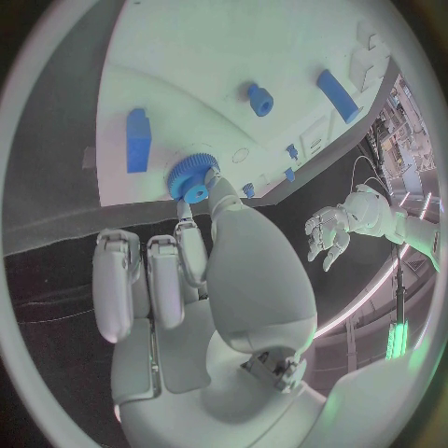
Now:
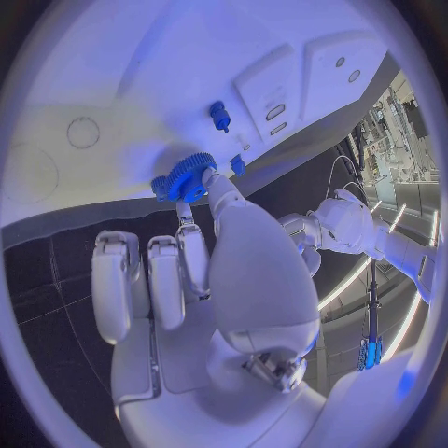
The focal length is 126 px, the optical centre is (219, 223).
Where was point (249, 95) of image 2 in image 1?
[306, 138]
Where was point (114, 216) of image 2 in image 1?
[205, 210]
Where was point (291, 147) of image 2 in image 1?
[321, 155]
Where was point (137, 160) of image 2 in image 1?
[248, 170]
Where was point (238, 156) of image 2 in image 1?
[290, 167]
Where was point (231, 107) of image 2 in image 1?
[296, 143]
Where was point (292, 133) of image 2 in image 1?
[322, 148]
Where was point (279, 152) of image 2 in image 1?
[313, 161]
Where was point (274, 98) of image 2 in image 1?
[316, 136]
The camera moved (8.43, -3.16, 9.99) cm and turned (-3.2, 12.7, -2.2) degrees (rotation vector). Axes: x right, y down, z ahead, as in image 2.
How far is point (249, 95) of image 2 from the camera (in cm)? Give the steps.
In image 1: (306, 138)
Lens distortion: too large to triangulate
Depth by eye ≈ 8.2 cm
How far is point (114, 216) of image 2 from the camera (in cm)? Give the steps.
In image 1: (205, 210)
Lens distortion: too large to triangulate
Depth by eye ≈ 16.6 cm
